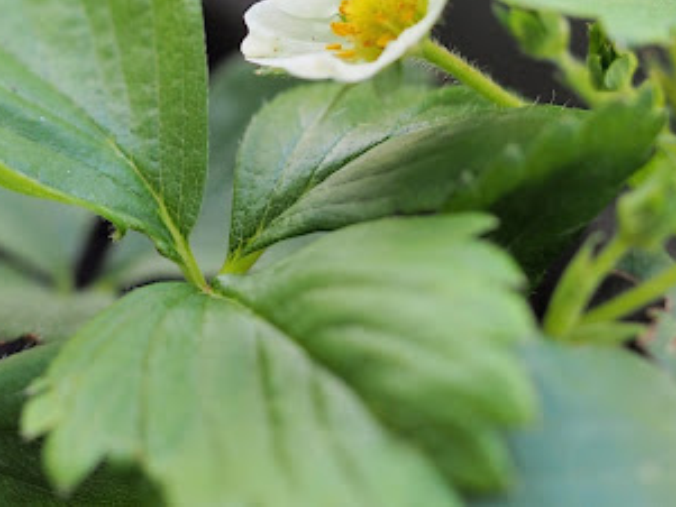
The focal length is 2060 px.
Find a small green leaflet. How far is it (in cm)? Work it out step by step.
Pixel: (306, 373)
Edge pixels: (23, 422), (526, 333)
Apparent size = √((526 - 23)² + (422 - 333)²) = 511 px
True size ≈ 4.0 cm
Distance from the camera = focal length · true size / apparent size = 2060 · 4.0 / 511 = 16.1 cm
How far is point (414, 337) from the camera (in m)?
0.159
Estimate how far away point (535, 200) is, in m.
0.173
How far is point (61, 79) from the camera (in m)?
0.204
